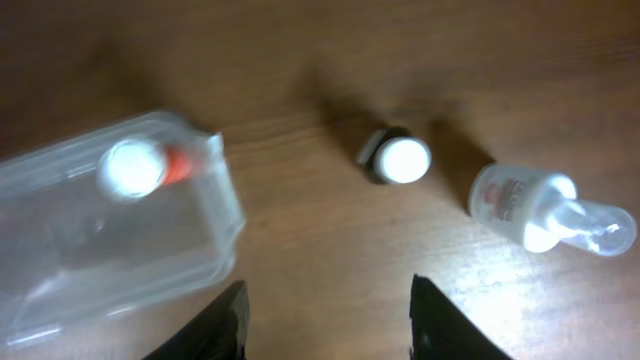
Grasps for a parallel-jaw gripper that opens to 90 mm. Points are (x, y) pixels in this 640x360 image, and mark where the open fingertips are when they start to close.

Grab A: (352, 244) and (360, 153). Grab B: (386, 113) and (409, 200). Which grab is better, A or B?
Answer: B

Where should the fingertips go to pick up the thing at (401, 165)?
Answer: [[386, 193], [406, 124]]

